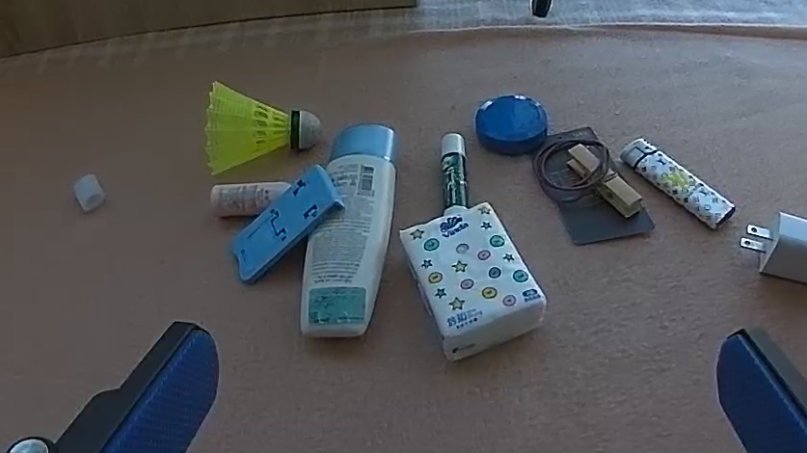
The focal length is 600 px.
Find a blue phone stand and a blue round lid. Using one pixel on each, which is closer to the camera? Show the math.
Blue phone stand: pixel (286, 224), depth ≈ 33.8 cm
Blue round lid: pixel (511, 125), depth ≈ 40.0 cm
Compare the depths: 33.8 < 40.0
Closer to the camera: blue phone stand
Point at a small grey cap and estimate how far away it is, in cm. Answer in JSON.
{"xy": [89, 190], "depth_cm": 38.1}
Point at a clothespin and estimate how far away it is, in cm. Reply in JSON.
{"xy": [608, 186], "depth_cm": 35.7}
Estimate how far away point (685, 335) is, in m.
0.30
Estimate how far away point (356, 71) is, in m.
0.47
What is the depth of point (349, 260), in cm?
31.5
